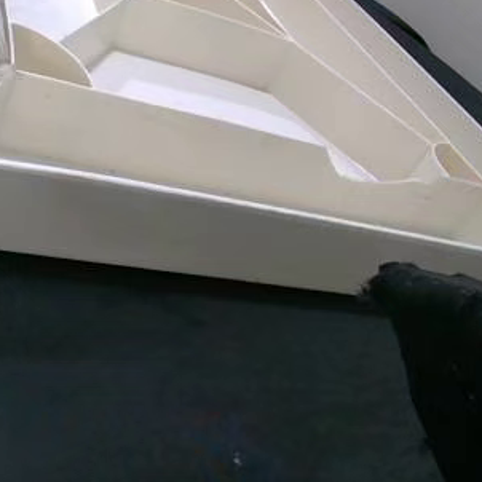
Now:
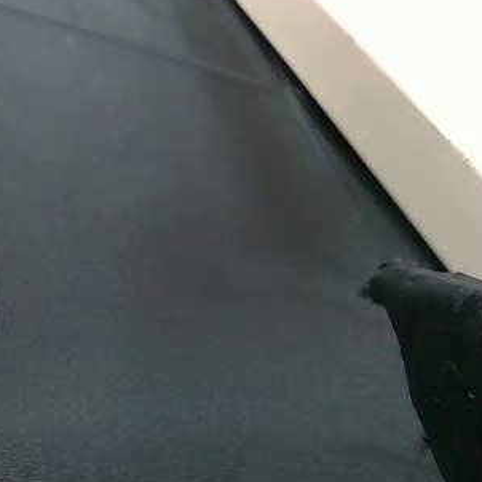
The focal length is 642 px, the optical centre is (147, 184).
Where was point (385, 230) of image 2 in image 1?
hidden
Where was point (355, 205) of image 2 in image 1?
hidden
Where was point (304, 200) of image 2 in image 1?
hidden
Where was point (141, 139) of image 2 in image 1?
out of view
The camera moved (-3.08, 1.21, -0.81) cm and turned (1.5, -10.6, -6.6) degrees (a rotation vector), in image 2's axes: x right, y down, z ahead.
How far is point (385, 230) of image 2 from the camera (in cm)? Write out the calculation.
In image 1: hidden, so can't triangulate
Depth by eye ~ 26.8 cm
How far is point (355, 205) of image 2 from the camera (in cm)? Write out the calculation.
In image 1: hidden, so can't triangulate
Depth by eye ~ 27.4 cm
